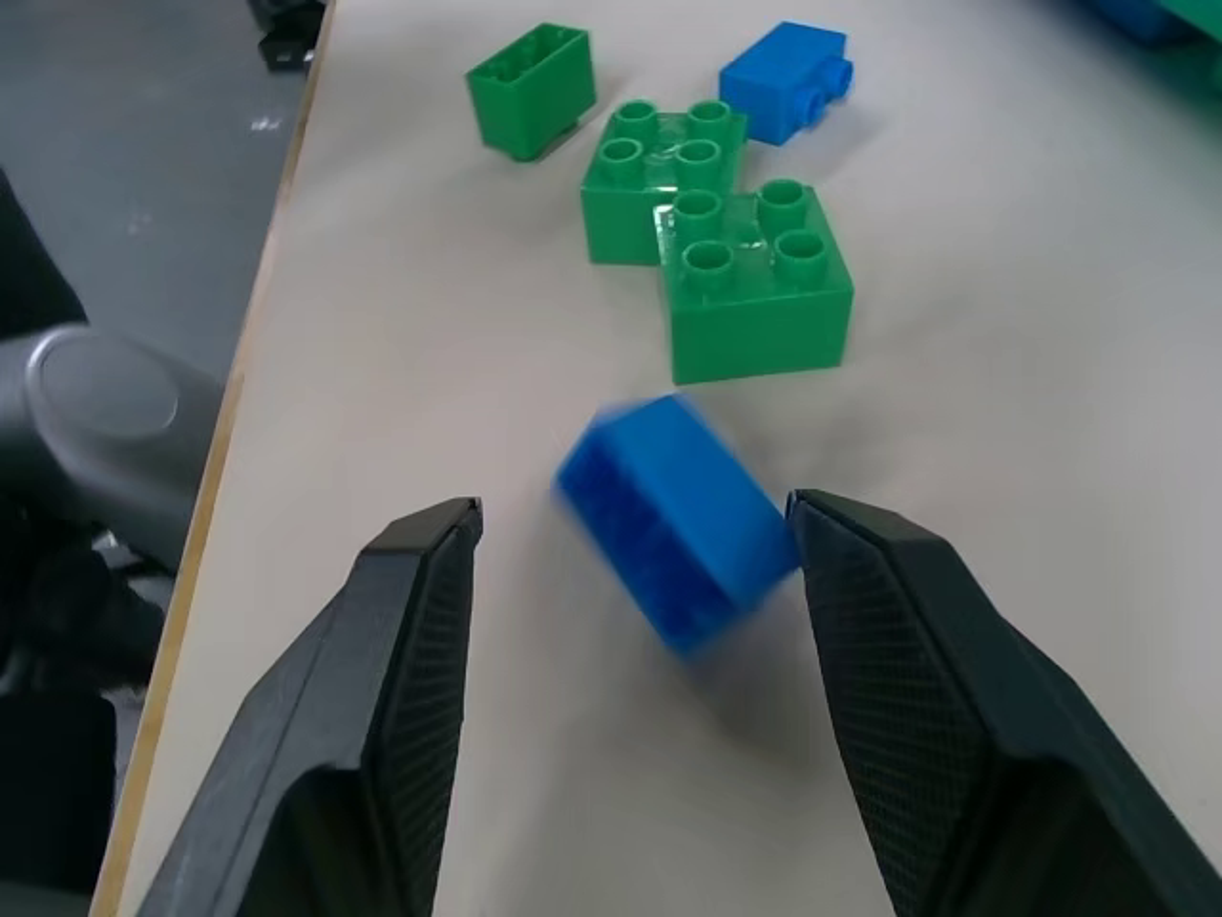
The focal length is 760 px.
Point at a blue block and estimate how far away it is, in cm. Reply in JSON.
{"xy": [697, 543], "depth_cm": 10.0}
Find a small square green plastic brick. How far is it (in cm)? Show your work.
Pixel: (652, 157)
Endpoints: (583, 182), (736, 182)
Size in the image = 736 − 583 = 153 px
Real size ≈ 3.3 cm
Distance from the camera = focal length × real size / size in the image = 760 × 3.3 / 153 = 16.4 cm
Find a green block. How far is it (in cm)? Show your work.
Pixel: (531, 90)
Endpoints: (480, 130), (591, 55)
Size in the image = √((591 − 480)² + (130 − 55)²) = 134 px
Real size ≈ 3.6 cm
Distance from the camera = focal length × real size / size in the image = 760 × 3.6 / 134 = 20.4 cm
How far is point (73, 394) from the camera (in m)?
0.324
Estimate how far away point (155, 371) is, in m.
0.346
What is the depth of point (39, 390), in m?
0.318
